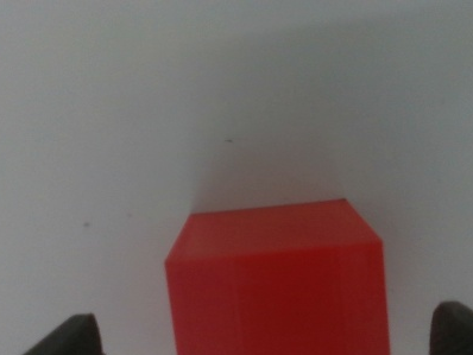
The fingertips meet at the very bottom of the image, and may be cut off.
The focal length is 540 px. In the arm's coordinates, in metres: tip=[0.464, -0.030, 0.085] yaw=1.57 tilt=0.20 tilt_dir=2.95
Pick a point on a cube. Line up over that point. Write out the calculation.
Cube: at (279, 311)
Spot straight below the gripper: (267, 329)
Offset right in the picture ≈ 0.003 m
Offset up in the picture ≈ 0.005 m
Picture right, in the arm's axes = (cos(yaw), sin(yaw)) = (cos(1.57), sin(1.57)) = (0.001, 1.000)
Picture up, in the arm's axes = (-sin(yaw), cos(yaw)) = (-1.000, 0.001)
Move = offset right × picture right + offset up × picture up = 0.003 × (0.001, 1.000) + 0.005 × (-1.000, 0.001) = (-0.005, 0.003) m
New position = tip + move = (0.464, -0.030) + (-0.005, 0.003) = (0.459, -0.027) m
Length of the move = √((-0.005)² + 0.003²) = 0.006 m
Already lined up (within 0.02 m)? 0.006 < 0.02, so yes
